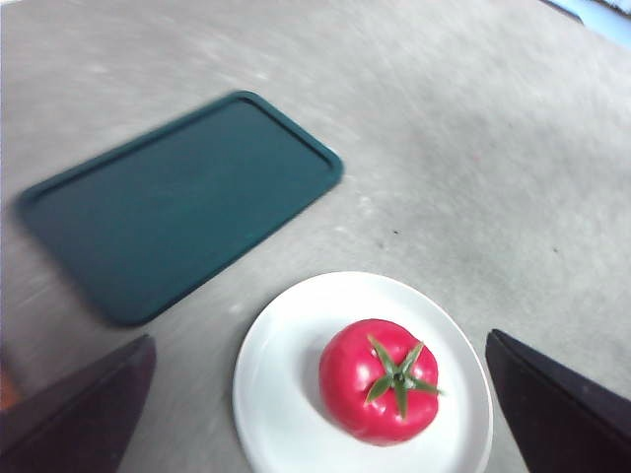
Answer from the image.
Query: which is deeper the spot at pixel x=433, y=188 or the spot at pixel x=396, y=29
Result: Looking at the spot at pixel x=433, y=188 and the spot at pixel x=396, y=29, the one further back is the spot at pixel x=396, y=29.
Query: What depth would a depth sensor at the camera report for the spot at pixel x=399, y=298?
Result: The distance from the camera to the spot at pixel x=399, y=298 is 37.5 centimeters.
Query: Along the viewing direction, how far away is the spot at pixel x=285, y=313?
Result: Seen from the camera, the spot at pixel x=285, y=313 lies at a depth of 35.1 centimeters.
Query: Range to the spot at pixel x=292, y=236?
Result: Looking through the camera, the spot at pixel x=292, y=236 is about 41.0 centimeters away.
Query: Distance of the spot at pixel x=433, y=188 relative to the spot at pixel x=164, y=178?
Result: The spot at pixel x=164, y=178 and the spot at pixel x=433, y=188 are 27.3 centimeters apart.
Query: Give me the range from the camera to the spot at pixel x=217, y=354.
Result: Relative to the camera, the spot at pixel x=217, y=354 sits at a depth of 33.5 centimeters.
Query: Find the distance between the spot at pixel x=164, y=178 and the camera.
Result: The spot at pixel x=164, y=178 appears at a camera distance of 41.9 centimeters.
